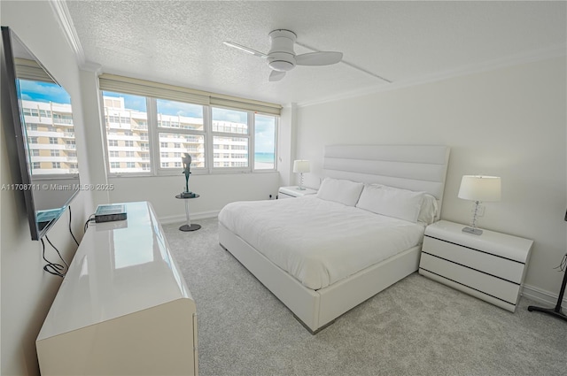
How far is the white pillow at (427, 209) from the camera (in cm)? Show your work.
Opposite edges: (432, 195), (426, 225)
Physical size ≈ 35.6 cm
Size in the image = sqrt((432 - 426)^2 + (225 - 195)^2) = 31 px
Focal length ≈ 230 px
Depth = focal length * physical size / size in the image = 230 * 35.6 / 31 = 264.1 cm
